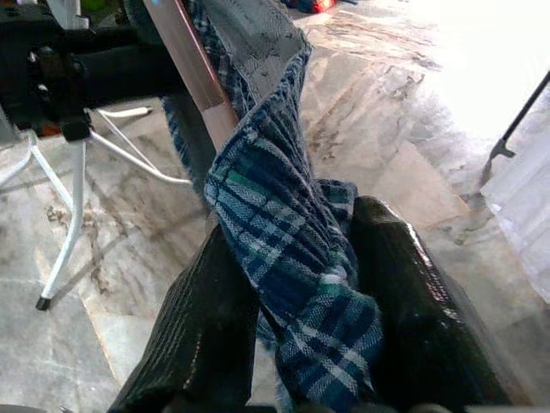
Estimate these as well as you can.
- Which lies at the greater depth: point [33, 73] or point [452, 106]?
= point [452, 106]
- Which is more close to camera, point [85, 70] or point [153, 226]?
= point [85, 70]
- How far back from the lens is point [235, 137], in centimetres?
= 6.5
